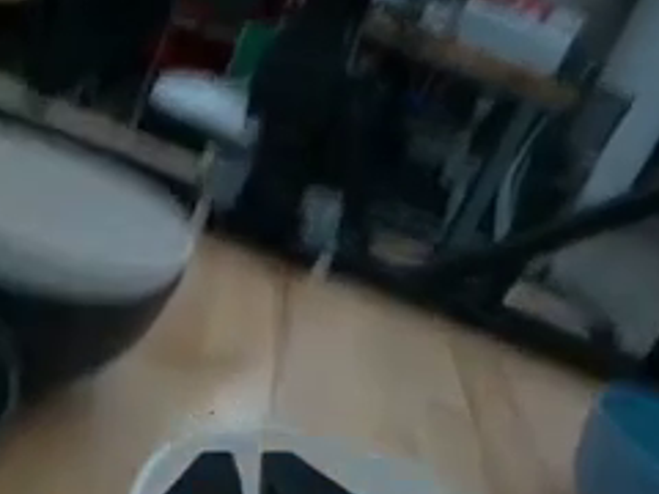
Looking at this photo, what's the depth of the point at (248, 207)? [inches] Just the number. 29.6
Which of these is closer to the viewer: the point at (534, 319) or the point at (448, 152)? point at (534, 319)
Which one is less deep in the scene, the point at (443, 31) or the point at (67, 382)? point at (67, 382)
How far away from the viewer does the point at (278, 196) sit? [inches] Just the number. 29.6
More than 10 in between the camera and the point at (188, 413)? Reply YES or NO. YES
Based on this photo, what's the distance between the point at (534, 319) and the point at (248, 207)? [inches] Just the number. 11.3
